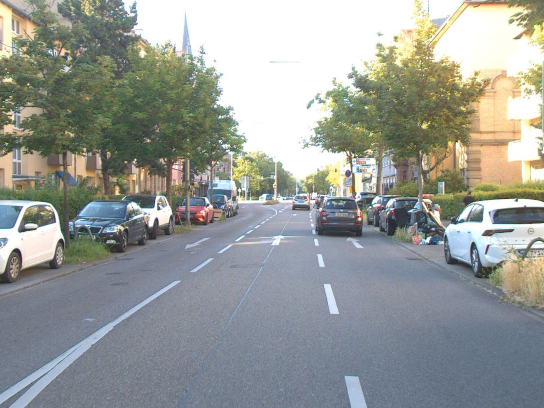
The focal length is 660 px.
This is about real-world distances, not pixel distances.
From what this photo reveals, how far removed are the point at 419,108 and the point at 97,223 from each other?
11.3 metres

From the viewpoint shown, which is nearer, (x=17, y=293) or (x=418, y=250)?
(x=17, y=293)

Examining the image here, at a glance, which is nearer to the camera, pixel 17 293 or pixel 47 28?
pixel 17 293

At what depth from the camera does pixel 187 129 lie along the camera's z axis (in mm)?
27217

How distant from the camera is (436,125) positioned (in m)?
25.0

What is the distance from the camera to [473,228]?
13.2 metres

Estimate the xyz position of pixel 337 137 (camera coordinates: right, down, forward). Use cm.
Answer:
(494, -480, 5031)

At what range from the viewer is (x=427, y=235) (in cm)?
2226

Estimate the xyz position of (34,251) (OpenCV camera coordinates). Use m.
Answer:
(-4.80, 0.91, 13.55)

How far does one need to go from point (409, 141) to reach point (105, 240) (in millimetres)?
10797

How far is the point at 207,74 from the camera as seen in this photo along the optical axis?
29.1 meters

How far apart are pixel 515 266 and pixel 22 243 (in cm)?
909

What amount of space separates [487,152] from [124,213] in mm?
37018

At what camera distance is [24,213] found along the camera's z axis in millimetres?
13464

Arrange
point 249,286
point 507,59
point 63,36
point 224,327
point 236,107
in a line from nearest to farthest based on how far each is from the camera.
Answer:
point 224,327
point 249,286
point 63,36
point 236,107
point 507,59

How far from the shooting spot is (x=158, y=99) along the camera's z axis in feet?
91.4

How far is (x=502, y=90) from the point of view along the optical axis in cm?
5083

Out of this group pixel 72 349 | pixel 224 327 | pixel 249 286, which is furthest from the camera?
pixel 249 286

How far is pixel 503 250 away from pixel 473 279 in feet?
2.62

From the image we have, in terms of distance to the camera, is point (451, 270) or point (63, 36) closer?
point (451, 270)

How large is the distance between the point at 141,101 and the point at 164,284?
20610 millimetres

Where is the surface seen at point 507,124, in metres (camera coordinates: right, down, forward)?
(17.98, -5.82, 50.47)

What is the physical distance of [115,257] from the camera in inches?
707
